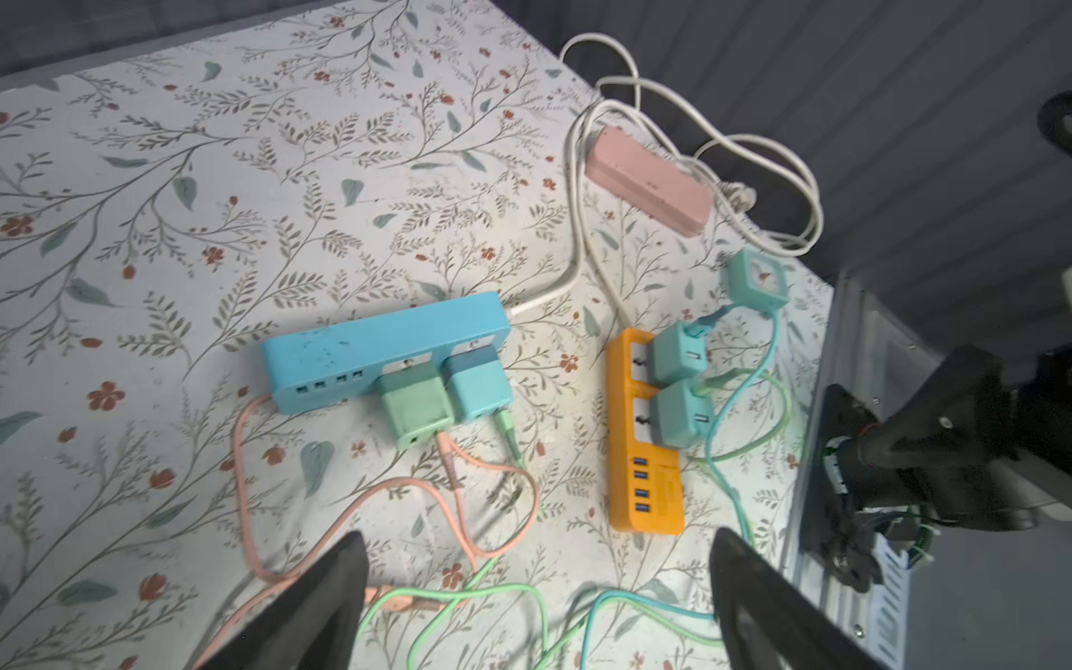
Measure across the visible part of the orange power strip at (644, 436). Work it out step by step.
True size ≈ 15.5 cm
Edge pixels: (642, 331), (647, 532)
Size in pixels = √((647 − 642)² + (532 − 331)²) = 201 px
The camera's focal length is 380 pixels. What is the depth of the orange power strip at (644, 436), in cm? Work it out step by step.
Distance = focal length × true size / size in pixels = 380 × 15.5 / 201 = 29.3 cm
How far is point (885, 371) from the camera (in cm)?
50.1
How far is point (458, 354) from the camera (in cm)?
28.0
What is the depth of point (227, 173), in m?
0.310
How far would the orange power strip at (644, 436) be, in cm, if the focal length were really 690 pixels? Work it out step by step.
Distance = focal length × true size / size in pixels = 690 × 15.5 / 201 = 53.2 cm
